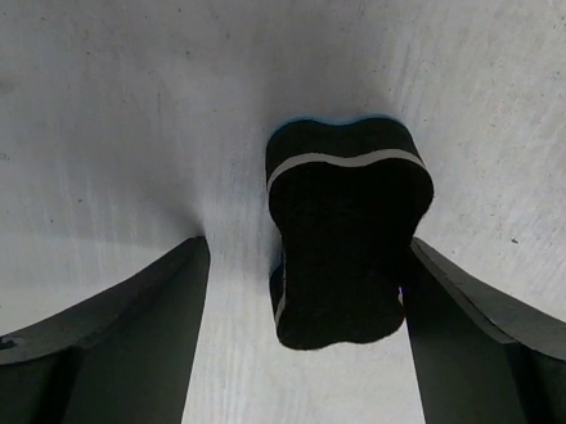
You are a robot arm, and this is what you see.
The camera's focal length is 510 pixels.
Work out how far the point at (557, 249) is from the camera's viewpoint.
16.5 centimetres
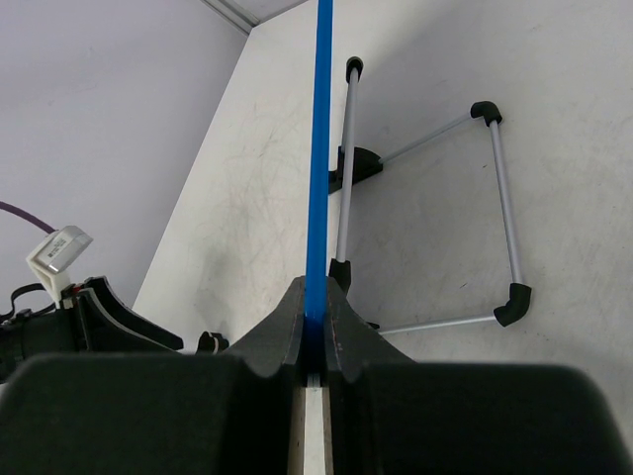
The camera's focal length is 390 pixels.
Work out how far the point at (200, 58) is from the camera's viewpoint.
74.3 centimetres
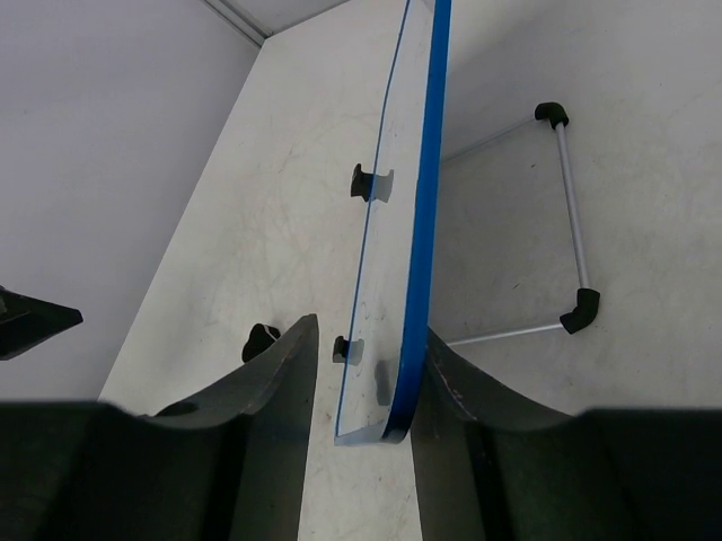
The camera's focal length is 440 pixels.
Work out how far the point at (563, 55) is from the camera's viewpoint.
30.6 centimetres
